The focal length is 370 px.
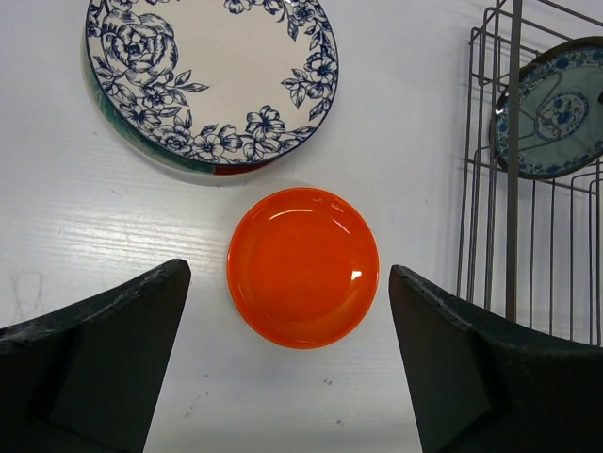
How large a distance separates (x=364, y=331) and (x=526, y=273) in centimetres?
22.6

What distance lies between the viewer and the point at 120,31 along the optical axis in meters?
0.306

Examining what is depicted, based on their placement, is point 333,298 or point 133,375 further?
point 333,298

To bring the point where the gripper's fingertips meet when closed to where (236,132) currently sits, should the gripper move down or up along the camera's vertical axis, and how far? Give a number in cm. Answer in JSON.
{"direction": "up", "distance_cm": 10.3}

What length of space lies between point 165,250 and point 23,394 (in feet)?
0.914

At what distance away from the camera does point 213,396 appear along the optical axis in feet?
1.085

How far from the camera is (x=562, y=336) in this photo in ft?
1.481

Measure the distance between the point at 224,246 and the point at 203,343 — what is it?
0.090 metres

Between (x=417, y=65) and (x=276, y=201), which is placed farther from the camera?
(x=417, y=65)

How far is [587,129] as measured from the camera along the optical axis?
0.354m

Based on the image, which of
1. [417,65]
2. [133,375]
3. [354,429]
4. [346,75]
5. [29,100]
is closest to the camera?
[133,375]

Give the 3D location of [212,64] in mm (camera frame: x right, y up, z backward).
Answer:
(-80, 149, -331)

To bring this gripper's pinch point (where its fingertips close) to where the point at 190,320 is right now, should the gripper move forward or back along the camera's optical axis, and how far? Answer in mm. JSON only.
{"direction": "forward", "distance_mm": 182}

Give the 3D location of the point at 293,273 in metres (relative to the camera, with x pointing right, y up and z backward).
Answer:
(-0.008, -0.042, -0.358)

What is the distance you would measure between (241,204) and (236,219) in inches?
0.61

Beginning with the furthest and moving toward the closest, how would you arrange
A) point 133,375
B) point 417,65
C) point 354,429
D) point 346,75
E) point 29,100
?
point 417,65 > point 346,75 > point 354,429 > point 29,100 > point 133,375

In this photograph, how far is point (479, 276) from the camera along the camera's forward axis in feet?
1.397

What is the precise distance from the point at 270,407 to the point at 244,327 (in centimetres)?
7.8

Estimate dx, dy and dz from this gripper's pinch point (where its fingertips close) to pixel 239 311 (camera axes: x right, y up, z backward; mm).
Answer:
(-49, -56, -178)

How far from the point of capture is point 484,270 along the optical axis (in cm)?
42.9

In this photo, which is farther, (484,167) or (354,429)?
(484,167)

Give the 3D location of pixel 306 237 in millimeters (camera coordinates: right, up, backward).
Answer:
(5, -7, -365)

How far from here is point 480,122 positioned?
0.431 metres

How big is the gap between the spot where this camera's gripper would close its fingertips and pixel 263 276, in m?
0.203

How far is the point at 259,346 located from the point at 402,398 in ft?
0.536

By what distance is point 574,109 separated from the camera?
36.3cm

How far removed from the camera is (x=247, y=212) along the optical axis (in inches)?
13.37
